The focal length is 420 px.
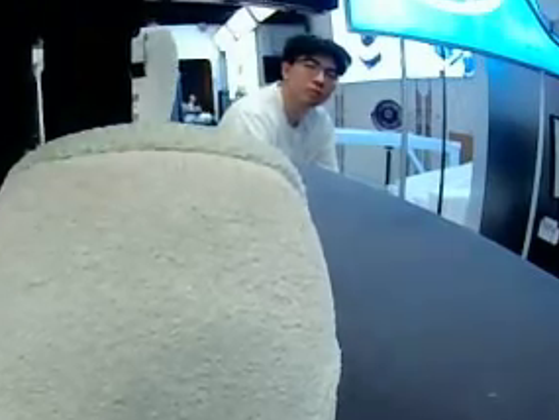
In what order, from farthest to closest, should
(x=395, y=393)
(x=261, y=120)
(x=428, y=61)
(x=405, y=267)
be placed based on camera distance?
(x=428, y=61) > (x=261, y=120) > (x=405, y=267) > (x=395, y=393)

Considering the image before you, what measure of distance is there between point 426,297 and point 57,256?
0.961 ft

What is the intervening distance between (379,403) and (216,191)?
0.516ft

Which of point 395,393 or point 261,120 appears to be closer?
point 395,393

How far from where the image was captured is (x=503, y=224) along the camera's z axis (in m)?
1.823

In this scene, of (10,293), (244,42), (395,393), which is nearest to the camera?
(10,293)

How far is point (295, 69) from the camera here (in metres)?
1.336

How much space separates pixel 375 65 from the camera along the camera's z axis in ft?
13.840

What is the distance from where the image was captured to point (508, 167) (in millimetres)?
1768

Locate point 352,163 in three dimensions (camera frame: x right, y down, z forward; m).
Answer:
(0.799, -0.515, 4.483)

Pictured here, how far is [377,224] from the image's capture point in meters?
0.500

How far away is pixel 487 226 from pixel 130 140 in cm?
206.4

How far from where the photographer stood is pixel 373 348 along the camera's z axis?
0.227 m

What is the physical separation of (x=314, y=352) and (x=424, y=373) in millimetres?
171

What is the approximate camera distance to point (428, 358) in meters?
0.220

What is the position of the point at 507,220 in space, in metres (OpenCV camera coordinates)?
(1.120, -0.014, 1.816)

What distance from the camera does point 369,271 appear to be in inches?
13.63

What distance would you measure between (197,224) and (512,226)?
82.94 inches

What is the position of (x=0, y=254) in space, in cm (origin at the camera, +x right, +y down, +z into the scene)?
(-4.3, 0.5, 5.3)

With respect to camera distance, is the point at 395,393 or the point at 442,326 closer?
the point at 395,393

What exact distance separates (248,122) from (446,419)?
1.255 metres

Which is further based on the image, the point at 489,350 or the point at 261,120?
the point at 261,120

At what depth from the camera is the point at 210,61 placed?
5617 mm
